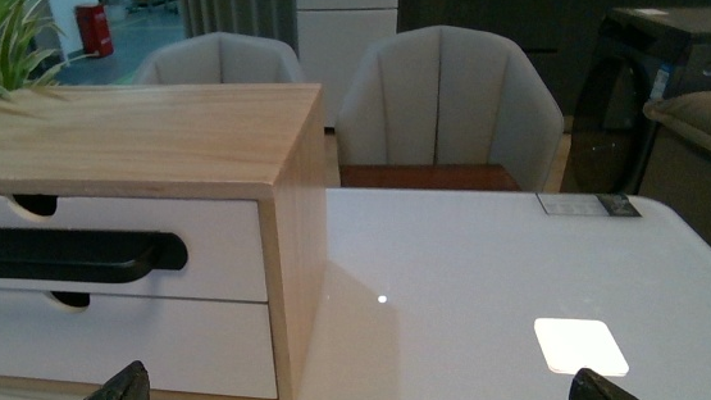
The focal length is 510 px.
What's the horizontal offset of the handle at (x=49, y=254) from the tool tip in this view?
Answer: Left by 7.5 in.
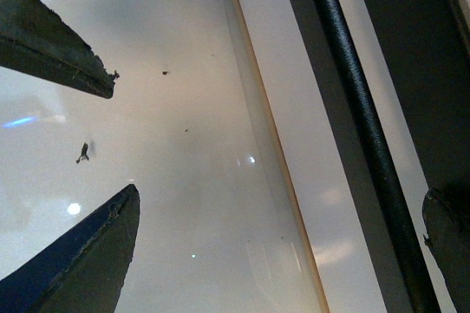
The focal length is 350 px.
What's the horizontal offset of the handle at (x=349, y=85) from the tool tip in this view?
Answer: Right by 0.6 in.
